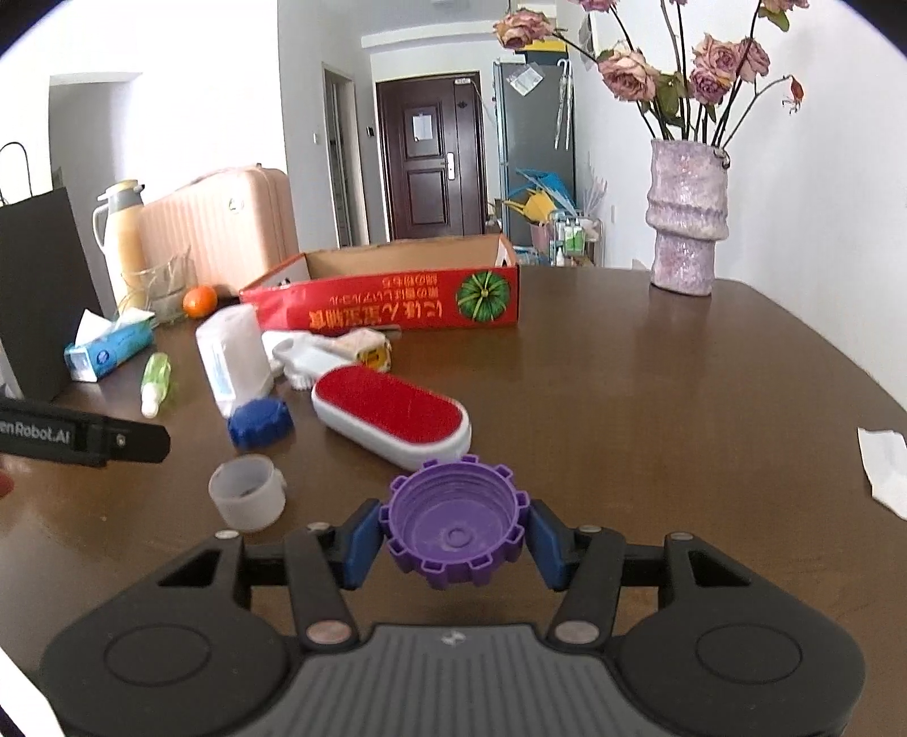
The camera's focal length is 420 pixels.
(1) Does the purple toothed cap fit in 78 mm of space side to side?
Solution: Yes.
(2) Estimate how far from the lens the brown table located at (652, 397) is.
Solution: ~326 mm.
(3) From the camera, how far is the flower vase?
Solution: ~505 mm.
